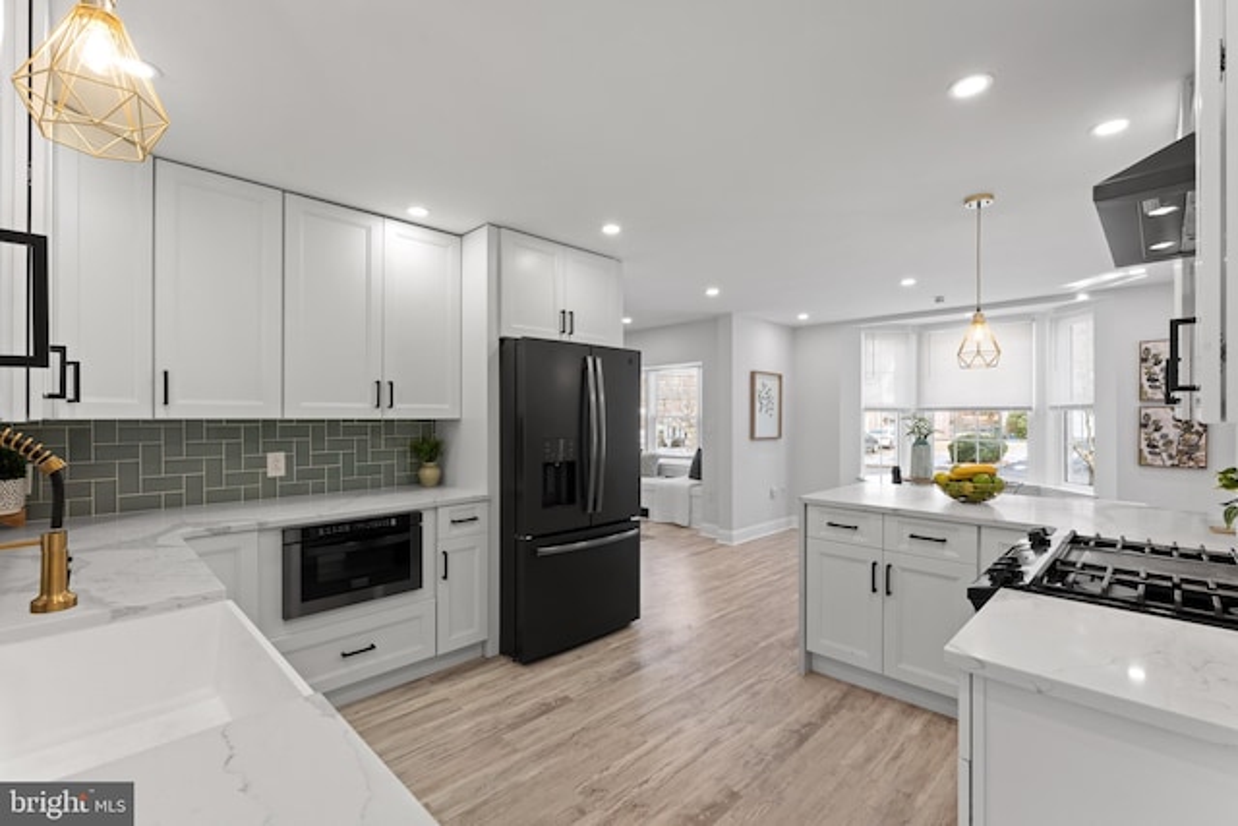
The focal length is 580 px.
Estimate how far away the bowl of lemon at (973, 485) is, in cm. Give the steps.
Endpoints: (934, 482), (1004, 482)
Physical span ≈ 33.3 cm
Span in the image = 1004 - 934 = 70 px
Depth = focal length × physical span / span in the image = 580 × 33.3 / 70 = 275.9 cm
